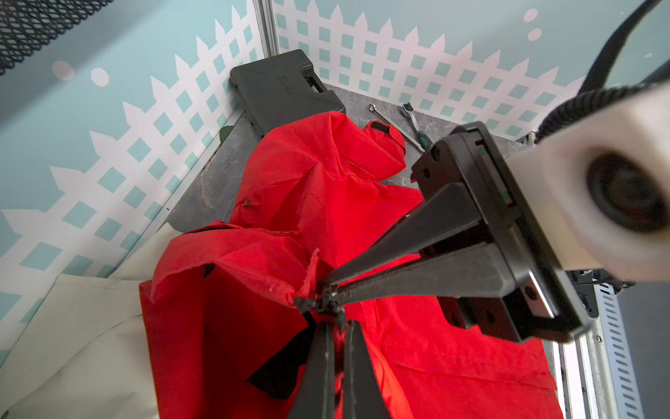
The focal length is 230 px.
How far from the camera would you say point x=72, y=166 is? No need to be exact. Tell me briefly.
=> 31 centimeters or so.
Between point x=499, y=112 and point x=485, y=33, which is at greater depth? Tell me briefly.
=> Point x=499, y=112 is more distant.
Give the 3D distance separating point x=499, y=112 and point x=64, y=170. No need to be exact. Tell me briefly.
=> About 84 centimeters apart.
